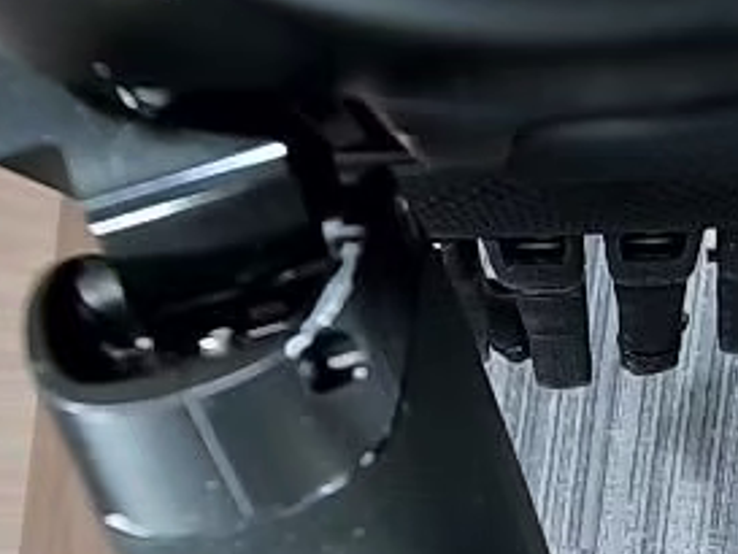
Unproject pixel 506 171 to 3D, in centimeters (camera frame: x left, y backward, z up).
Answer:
(-1.1, -7.0, 0.9)

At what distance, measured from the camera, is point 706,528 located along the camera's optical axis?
551 millimetres

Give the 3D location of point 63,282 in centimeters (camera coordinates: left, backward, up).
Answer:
(2.5, -7.8, -0.1)

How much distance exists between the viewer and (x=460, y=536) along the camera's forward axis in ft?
0.229

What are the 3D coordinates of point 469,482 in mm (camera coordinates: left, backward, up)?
(-9, -72, -18)

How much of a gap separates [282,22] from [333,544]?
0.037m

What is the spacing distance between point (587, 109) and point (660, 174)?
13 millimetres

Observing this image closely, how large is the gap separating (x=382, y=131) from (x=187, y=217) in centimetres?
1.5

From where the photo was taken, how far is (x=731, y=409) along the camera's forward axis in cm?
56.3

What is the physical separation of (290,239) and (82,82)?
0.016m

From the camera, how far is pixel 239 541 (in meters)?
0.065

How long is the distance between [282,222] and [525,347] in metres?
0.104

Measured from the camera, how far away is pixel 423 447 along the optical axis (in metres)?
0.068

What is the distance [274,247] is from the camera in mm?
66

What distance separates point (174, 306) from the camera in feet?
0.229

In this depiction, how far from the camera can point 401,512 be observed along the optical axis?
0.066 metres

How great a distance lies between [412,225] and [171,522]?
3.0 cm

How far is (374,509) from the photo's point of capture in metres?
0.066
